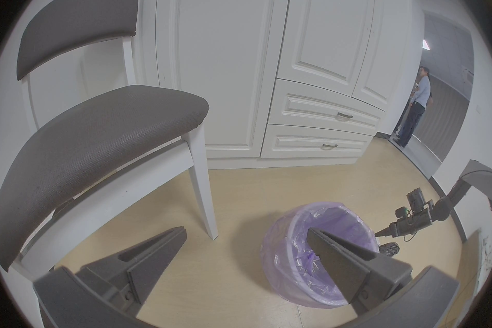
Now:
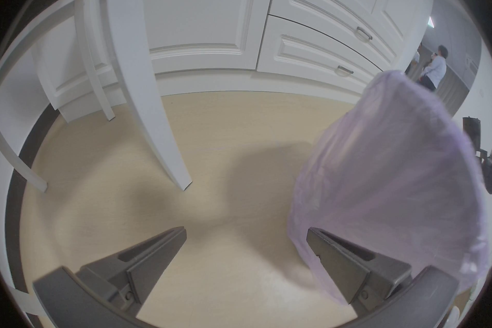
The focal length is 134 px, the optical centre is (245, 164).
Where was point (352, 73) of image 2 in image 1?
[336, 146]
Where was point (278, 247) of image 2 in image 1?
[260, 273]
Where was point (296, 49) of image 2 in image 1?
[288, 142]
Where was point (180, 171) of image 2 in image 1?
[214, 232]
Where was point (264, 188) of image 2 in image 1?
[257, 241]
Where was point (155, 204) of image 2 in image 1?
[197, 245]
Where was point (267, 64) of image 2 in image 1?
[267, 153]
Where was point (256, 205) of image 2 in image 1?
[251, 250]
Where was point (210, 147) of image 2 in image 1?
[228, 215]
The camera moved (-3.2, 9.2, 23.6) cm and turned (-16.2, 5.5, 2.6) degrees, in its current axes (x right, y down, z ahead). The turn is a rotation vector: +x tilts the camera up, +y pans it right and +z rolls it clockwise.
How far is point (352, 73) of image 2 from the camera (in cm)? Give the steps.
Match in image 1: (336, 146)
Lens distortion: too large to triangulate
Depth ~ 42.4 cm
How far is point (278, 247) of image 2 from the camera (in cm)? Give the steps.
Match in image 1: (260, 273)
Lens distortion: too large to triangulate
Depth ~ 20.0 cm
